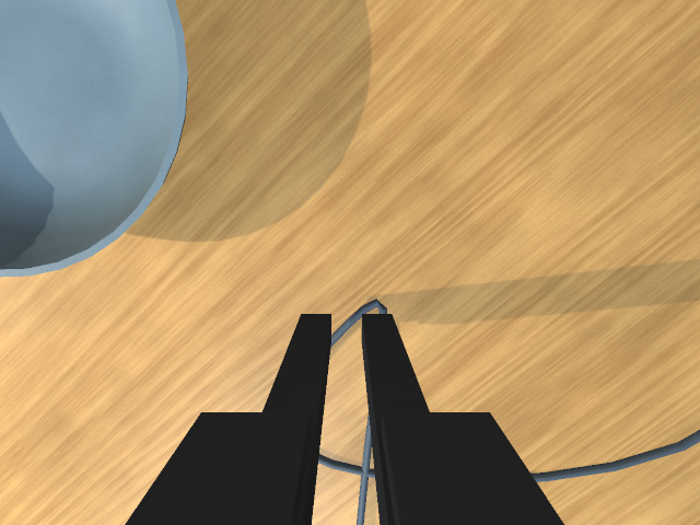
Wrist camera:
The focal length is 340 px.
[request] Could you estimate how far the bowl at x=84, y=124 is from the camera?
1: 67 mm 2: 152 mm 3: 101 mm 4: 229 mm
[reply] 2
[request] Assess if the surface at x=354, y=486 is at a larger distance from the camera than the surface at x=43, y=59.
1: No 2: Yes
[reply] 2
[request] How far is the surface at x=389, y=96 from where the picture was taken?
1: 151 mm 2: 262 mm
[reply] 1
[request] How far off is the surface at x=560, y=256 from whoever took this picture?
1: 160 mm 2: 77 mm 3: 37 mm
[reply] 1
